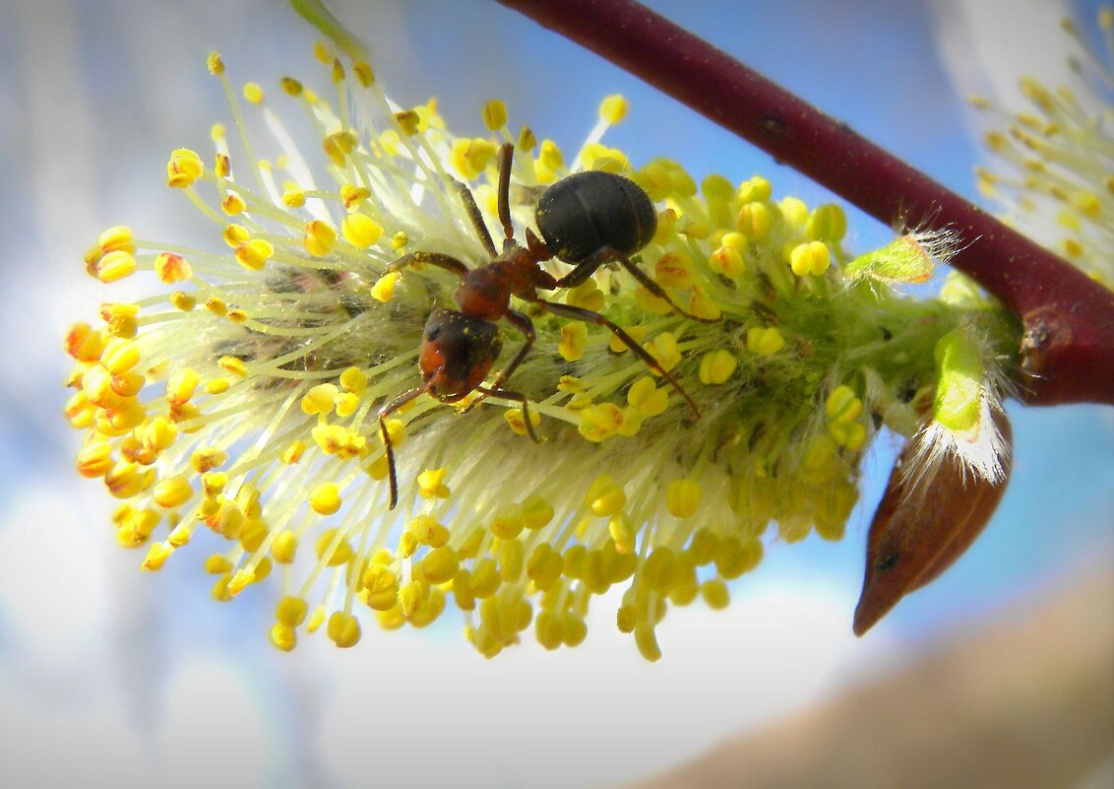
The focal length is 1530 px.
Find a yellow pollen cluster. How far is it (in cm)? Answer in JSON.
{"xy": [470, 466], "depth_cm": 4.0}
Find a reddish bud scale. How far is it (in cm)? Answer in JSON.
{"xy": [925, 527], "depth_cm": 3.5}
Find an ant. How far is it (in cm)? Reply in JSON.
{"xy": [488, 290], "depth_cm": 3.7}
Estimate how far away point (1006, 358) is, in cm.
3.6
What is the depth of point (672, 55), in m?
0.04
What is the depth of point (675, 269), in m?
0.04
